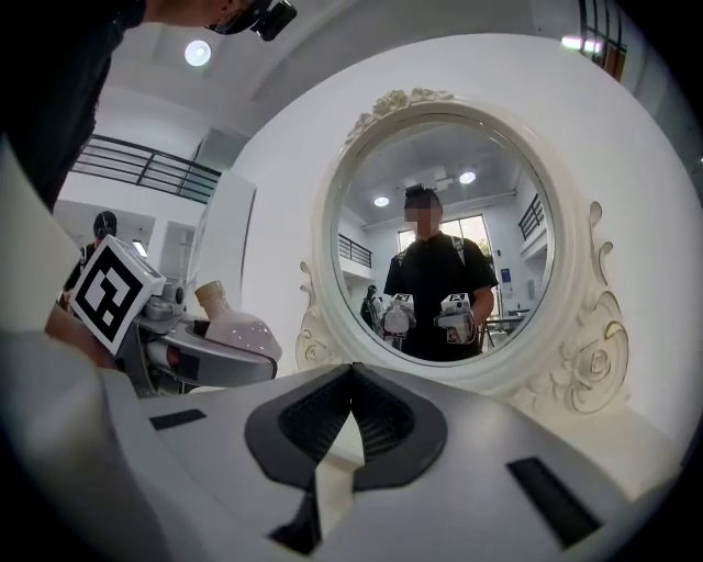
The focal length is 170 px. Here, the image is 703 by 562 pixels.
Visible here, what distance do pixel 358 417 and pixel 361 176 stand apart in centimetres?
46.5

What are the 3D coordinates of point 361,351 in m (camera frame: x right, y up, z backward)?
(0.015, -0.124, -0.283)

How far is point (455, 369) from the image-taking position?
203 millimetres

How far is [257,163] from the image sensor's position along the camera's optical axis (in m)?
1.069

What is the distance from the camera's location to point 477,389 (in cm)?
17.3

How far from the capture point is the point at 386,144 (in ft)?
1.127

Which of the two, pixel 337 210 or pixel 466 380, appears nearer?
pixel 466 380

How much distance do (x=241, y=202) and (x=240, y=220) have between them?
124 mm

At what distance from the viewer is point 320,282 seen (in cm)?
36.4

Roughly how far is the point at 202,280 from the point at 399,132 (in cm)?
100.8

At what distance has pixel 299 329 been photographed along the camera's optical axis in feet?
1.390

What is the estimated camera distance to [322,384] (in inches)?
3.14

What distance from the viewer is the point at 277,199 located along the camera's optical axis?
647 millimetres

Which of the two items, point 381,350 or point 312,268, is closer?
point 381,350

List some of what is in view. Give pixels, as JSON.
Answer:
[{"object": "bottle", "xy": [235, 327]}]

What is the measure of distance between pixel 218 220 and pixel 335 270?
0.868m

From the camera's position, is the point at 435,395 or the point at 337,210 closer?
the point at 435,395

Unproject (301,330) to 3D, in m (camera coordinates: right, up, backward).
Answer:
(-0.130, -0.122, -0.398)
